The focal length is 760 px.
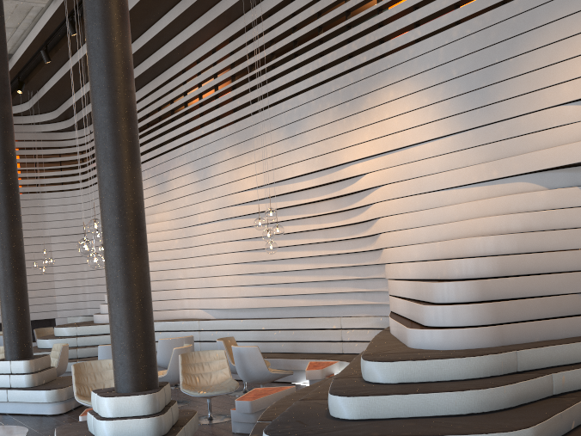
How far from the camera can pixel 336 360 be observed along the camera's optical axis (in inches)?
400

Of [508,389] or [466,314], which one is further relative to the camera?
[466,314]

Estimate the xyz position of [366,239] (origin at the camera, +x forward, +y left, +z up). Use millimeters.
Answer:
(9721, -966, -280)

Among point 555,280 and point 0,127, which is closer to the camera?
point 555,280

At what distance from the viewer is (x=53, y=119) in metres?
17.9

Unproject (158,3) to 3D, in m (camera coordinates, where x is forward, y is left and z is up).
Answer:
(11.72, 1.99, 3.20)

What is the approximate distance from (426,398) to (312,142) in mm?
5392

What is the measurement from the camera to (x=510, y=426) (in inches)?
184

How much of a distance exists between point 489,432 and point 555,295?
2.21 meters

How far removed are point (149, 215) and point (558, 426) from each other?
1055 centimetres

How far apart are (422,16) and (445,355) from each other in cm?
409

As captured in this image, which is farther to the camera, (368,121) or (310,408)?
(368,121)

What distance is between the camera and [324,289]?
1082cm

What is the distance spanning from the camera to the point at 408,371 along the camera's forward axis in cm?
547

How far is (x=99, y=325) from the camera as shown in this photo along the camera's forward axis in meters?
13.3

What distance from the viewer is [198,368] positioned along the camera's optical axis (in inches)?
342

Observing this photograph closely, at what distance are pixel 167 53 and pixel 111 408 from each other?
825 cm

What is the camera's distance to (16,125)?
1816cm

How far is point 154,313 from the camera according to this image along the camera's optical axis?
44.3ft

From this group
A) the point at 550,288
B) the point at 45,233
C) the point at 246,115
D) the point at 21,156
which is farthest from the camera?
the point at 21,156

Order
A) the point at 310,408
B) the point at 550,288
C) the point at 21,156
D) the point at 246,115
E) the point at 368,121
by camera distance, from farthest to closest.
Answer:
the point at 21,156, the point at 246,115, the point at 368,121, the point at 550,288, the point at 310,408

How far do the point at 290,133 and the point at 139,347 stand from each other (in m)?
4.91

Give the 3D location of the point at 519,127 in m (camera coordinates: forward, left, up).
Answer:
(7.17, -2.10, 0.82)
